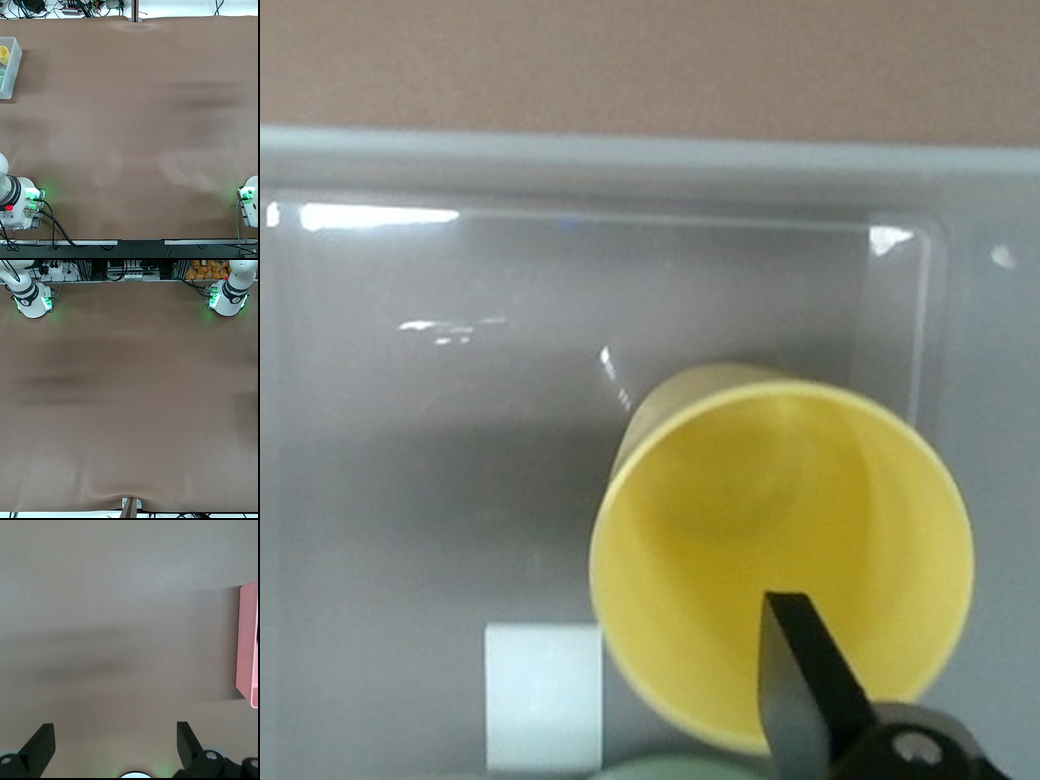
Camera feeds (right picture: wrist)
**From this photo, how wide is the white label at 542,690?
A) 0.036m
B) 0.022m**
A

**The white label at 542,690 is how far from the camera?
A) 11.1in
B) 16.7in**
A

